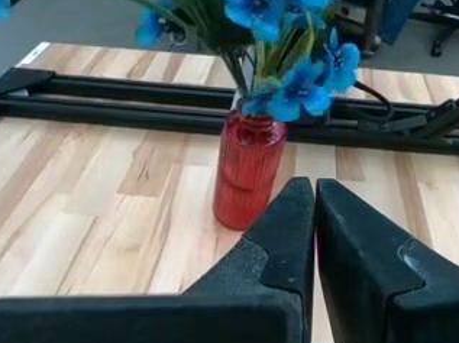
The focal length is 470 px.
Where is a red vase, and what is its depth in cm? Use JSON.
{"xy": [248, 168], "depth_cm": 39.5}
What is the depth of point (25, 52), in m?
2.338
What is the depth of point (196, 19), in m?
0.299
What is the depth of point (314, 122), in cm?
54.7
